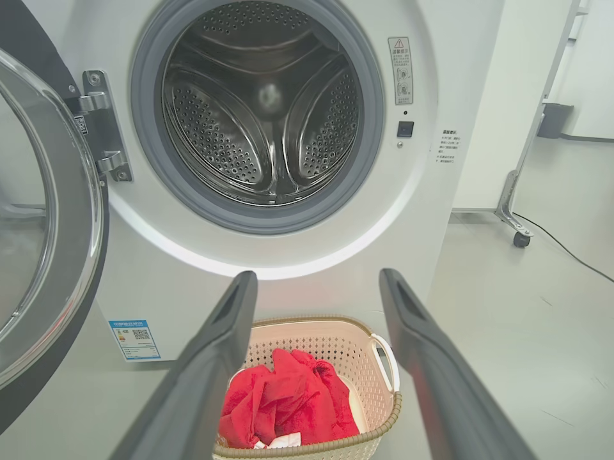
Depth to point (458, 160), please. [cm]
45.0cm
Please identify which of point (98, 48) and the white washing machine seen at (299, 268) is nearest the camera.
point (98, 48)
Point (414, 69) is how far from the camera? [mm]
401mm
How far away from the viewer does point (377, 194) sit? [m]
0.483m
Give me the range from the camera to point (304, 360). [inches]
20.7in
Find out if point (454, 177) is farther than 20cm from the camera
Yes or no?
yes
